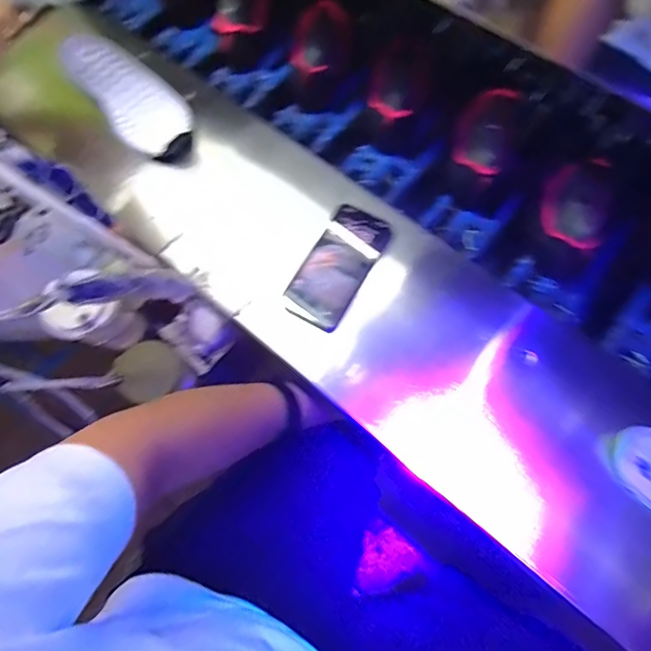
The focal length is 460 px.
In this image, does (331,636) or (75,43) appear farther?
(75,43)

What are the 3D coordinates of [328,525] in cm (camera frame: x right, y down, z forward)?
(0.7, 28.2, 66.8)

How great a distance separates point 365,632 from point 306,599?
86mm

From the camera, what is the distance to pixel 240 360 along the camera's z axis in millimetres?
627

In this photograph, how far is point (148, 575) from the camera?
53.9 centimetres

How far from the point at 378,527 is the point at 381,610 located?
546mm

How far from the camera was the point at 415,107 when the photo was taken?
66.1 centimetres

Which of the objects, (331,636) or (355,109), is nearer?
(331,636)

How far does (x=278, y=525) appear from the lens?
671 mm

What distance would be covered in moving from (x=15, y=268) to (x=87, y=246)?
100mm

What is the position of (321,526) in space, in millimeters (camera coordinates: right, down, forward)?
(-3, 283, 669)

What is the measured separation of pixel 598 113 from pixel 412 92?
306mm

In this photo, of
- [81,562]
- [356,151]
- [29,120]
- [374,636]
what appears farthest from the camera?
[29,120]

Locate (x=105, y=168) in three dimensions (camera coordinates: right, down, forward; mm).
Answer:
(-327, -236, 694)

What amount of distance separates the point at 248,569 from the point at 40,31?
951 millimetres

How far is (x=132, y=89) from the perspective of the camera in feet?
2.276

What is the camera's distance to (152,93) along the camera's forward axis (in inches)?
27.20

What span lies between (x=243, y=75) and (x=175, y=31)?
164mm

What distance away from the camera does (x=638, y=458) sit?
0.470 metres

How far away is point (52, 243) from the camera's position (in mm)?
687

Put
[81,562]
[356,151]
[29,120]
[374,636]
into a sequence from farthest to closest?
[29,120], [356,151], [374,636], [81,562]

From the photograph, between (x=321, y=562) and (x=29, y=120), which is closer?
(x=321, y=562)

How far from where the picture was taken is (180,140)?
2.099 feet
